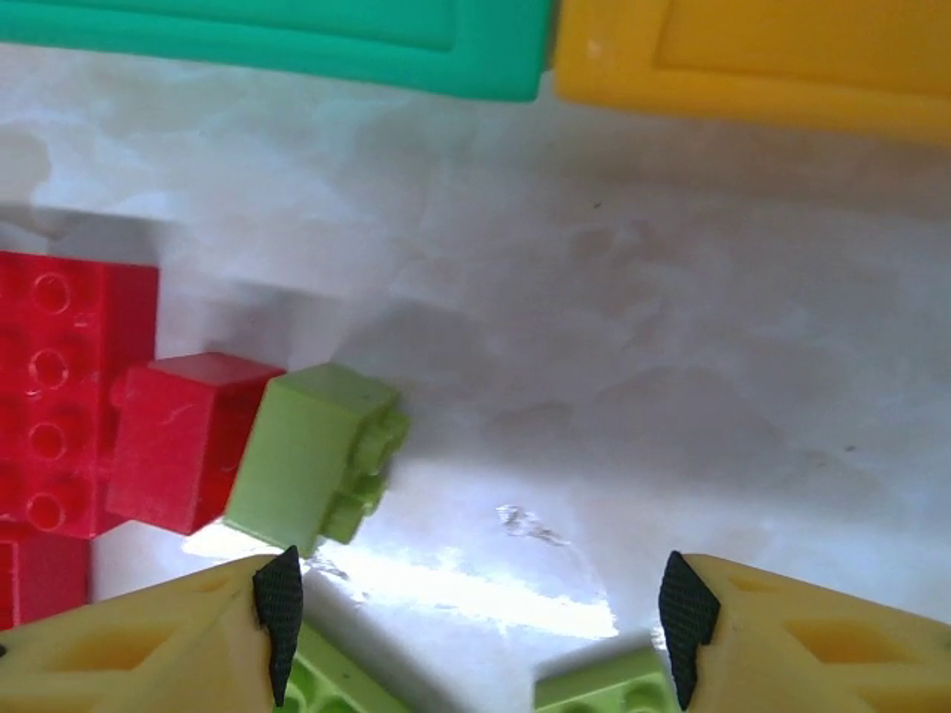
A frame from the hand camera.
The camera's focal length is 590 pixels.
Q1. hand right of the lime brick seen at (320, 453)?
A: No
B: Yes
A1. B

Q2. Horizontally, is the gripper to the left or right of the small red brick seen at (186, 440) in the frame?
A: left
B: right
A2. B

